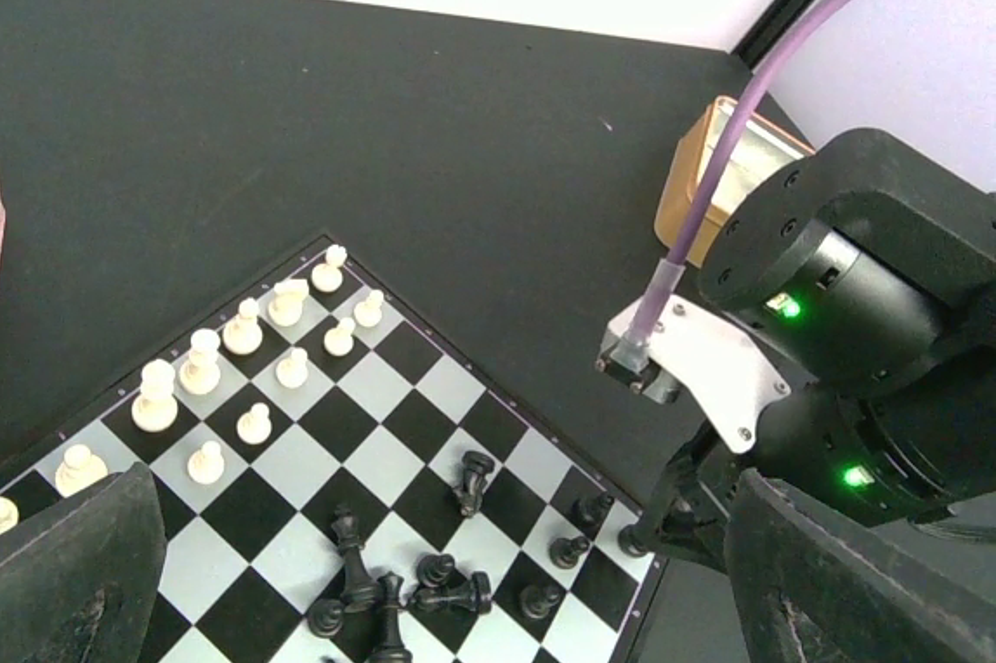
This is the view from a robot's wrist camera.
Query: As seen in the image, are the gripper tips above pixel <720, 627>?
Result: yes
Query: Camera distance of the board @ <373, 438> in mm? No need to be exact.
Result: 351 millimetres
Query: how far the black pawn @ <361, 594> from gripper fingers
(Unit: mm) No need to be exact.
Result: 222 millimetres
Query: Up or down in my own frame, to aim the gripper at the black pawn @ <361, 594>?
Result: down
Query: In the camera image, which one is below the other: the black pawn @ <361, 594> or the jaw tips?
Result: the black pawn @ <361, 594>
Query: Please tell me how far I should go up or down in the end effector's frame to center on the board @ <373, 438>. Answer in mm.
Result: down by 154 millimetres
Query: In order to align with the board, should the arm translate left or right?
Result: left
